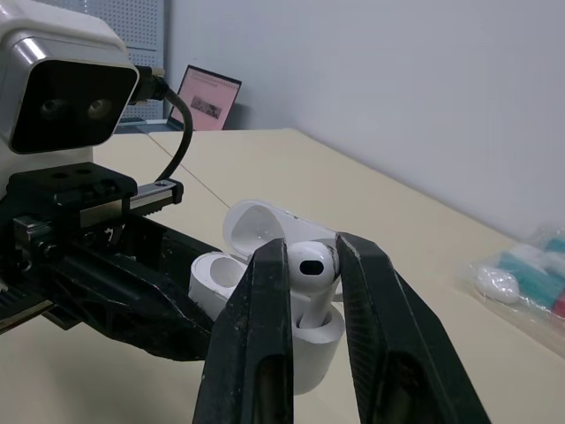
(1) Depth-wise, the spot at pixel 284,124 or the spot at pixel 74,209: which comes first?
Solution: spot at pixel 74,209
(2) the spot at pixel 9,175 vs the white plastic earbud near 310,265, which is further away
Solution: spot at pixel 9,175
(3) Find the distance between the spot at pixel 9,175 and the white plastic earbud near 310,265. (in inches) Roughly is fine. Number only.
Solution: 4
(4) Depth estimate for the spot at pixel 87,306, please. (in inches) Roughly is fine. Number only.
Solution: 4
(5) camera to the spot at pixel 193,290 distance pls
(in inches) Roughly is fine. Number only.
Solution: 4
(6) Estimate, in the real 3D scene, the distance from the spot at pixel 193,306 to the spot at pixel 74,209. (in inches) Roughly is fine. Number only.
Solution: 2
